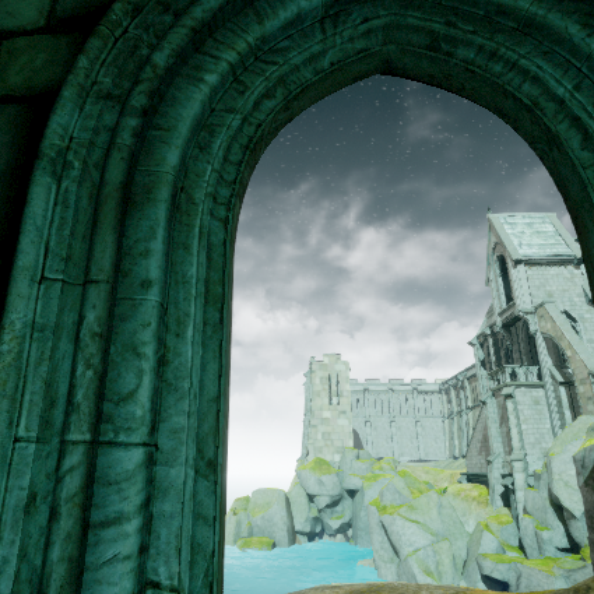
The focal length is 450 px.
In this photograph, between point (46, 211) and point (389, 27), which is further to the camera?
point (389, 27)

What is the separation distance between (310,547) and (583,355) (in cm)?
3195

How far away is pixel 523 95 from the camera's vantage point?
1.83 meters

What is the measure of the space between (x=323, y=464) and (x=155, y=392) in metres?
52.8

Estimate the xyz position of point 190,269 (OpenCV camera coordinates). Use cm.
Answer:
(-36, -9, 147)

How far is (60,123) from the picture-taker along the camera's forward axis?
1338mm

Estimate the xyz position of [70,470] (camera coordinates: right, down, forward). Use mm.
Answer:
(-549, 421, 1024)

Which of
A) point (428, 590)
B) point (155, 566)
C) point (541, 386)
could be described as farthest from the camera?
point (541, 386)

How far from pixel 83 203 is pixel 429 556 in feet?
114

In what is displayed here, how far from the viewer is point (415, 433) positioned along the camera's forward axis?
218 ft

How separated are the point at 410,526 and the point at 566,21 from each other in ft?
113

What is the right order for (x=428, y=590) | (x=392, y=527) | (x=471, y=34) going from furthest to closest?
1. (x=392, y=527)
2. (x=428, y=590)
3. (x=471, y=34)

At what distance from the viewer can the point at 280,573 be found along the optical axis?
131ft

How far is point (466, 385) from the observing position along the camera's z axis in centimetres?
5944

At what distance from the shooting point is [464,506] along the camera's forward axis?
3379cm

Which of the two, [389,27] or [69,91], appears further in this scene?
[389,27]

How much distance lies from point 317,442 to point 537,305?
29347 millimetres

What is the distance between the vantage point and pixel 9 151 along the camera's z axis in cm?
135

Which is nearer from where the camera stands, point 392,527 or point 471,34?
point 471,34

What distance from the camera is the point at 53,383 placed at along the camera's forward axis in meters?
1.12

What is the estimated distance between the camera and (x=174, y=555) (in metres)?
1.16

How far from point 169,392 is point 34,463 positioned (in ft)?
1.33

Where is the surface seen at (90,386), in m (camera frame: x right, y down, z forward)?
(-0.53, 0.23, 1.11)
